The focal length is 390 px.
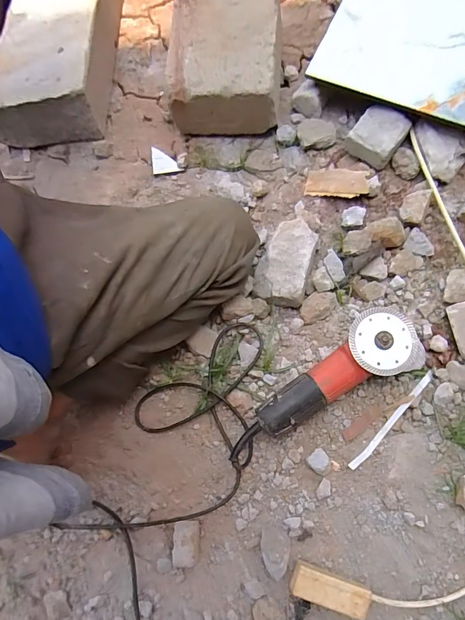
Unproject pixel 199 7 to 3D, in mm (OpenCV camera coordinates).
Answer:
(-51, -554, 847)

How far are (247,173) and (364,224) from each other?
0.259 metres

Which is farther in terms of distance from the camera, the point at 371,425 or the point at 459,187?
the point at 459,187

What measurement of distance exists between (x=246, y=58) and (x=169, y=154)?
0.223 metres

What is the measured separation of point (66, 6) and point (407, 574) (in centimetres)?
117.9

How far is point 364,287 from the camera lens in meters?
0.693

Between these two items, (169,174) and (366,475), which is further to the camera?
(169,174)

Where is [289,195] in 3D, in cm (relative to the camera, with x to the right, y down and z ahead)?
(12.0, -21.8, 80.8)

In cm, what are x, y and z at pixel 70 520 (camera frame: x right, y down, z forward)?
(-24.6, 32.8, 59.4)

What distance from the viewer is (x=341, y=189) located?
0.763m

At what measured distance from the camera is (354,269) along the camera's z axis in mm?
703

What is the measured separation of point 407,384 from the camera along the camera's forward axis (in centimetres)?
60.9

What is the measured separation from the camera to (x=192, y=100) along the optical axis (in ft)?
2.602

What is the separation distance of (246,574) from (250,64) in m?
0.871

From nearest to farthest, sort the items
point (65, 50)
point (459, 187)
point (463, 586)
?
point (463, 586) < point (459, 187) < point (65, 50)

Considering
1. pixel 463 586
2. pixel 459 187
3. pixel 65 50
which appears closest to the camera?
pixel 463 586

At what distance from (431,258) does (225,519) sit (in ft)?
1.935

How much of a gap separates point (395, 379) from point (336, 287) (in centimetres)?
19.5

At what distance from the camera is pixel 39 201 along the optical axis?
22.87 inches

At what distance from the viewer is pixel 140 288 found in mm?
537

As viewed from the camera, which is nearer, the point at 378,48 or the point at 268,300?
the point at 268,300

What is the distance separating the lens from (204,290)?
59.9 cm

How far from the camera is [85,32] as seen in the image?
0.839 meters
